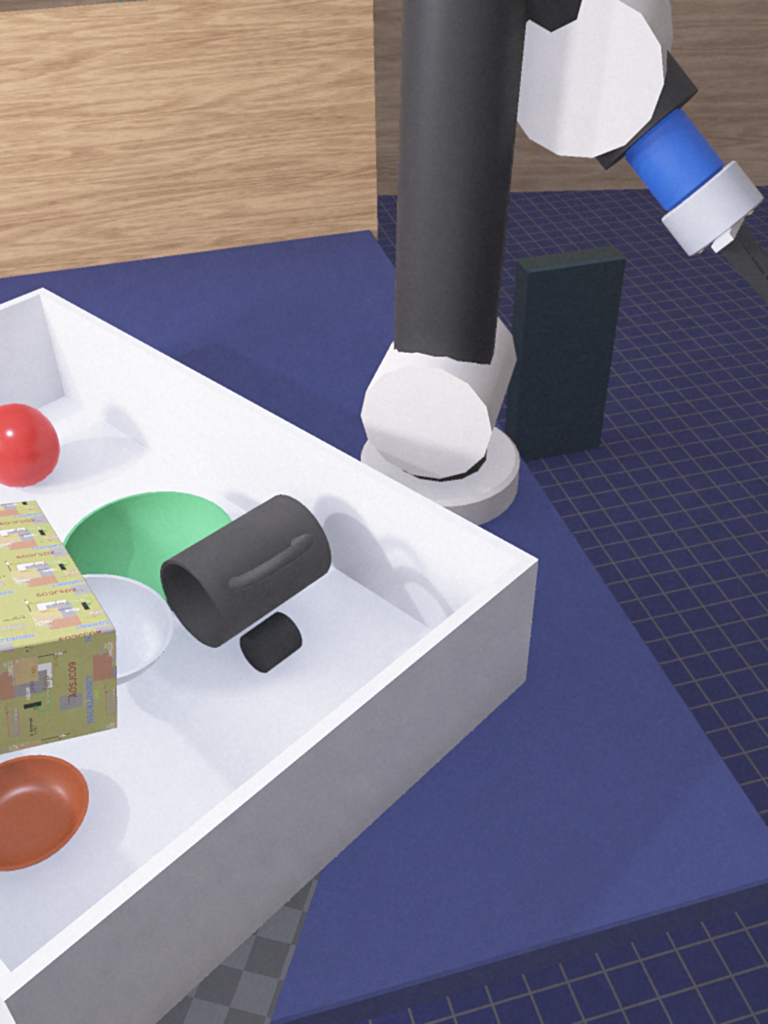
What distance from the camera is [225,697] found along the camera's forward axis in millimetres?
745

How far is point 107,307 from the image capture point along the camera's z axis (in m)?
1.227

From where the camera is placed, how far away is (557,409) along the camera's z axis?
206.7 cm

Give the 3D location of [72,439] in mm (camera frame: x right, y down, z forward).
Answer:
(-307, -71, 1006)

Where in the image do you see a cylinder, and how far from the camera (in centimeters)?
(270, 642), 74.6 centimeters

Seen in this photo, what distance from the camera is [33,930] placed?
23.89 inches

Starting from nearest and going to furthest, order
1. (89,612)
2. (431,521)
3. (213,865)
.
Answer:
(213,865) < (89,612) < (431,521)

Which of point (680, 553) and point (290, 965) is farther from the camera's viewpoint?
point (680, 553)

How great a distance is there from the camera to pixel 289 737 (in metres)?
0.716

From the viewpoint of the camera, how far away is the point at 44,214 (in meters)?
1.261

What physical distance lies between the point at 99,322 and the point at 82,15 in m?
0.432

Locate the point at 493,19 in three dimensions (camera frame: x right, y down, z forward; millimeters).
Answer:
(70, -317, 658)

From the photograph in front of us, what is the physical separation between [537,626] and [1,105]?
2.865ft

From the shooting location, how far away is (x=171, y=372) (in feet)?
2.912

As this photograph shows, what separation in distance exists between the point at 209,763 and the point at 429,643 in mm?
189

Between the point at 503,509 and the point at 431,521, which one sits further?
the point at 503,509

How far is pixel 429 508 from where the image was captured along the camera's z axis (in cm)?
72.6

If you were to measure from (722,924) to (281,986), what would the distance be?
0.941 metres
